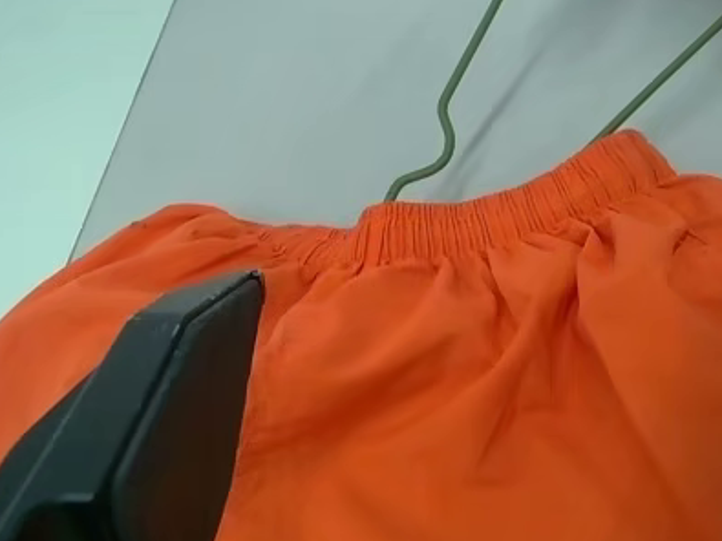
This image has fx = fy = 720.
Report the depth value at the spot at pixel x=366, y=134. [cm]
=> The spot at pixel x=366, y=134 sits about 36.8 cm away.
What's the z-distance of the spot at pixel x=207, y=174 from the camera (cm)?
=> Approximately 40.2 cm.
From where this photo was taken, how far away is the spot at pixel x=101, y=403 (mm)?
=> Roughly 71 mm.
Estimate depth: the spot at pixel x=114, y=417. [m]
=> Its depth is about 0.069 m.
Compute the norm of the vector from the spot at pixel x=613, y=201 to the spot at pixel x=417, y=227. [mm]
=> Just about 73 mm.
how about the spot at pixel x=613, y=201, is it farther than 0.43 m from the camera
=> no
